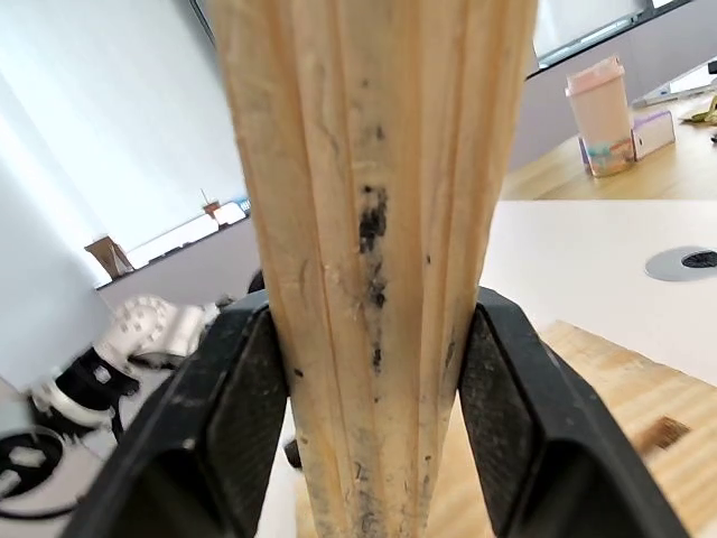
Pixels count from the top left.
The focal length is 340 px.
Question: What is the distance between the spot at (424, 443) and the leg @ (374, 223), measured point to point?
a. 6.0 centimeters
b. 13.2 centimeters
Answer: a.

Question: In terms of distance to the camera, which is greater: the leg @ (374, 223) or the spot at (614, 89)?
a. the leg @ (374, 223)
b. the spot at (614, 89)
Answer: b.

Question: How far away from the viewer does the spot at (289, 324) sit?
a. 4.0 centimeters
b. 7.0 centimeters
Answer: b.

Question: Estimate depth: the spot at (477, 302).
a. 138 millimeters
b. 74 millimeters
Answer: b.

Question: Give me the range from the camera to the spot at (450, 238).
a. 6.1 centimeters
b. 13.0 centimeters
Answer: a.

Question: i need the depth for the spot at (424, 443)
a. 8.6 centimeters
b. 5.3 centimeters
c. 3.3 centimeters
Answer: a.

